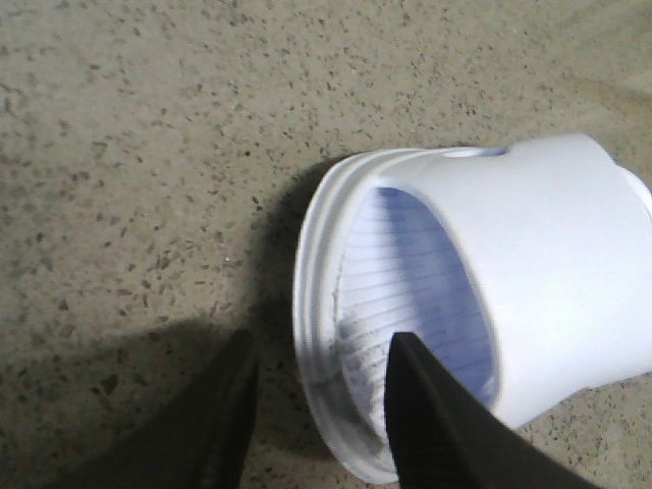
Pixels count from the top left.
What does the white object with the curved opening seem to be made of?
It seems to be made of plastic.
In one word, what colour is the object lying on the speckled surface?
White
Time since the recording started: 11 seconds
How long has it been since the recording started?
11 seconds
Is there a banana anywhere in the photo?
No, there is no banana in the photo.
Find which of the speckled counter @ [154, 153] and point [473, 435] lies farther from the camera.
speckled counter @ [154, 153]
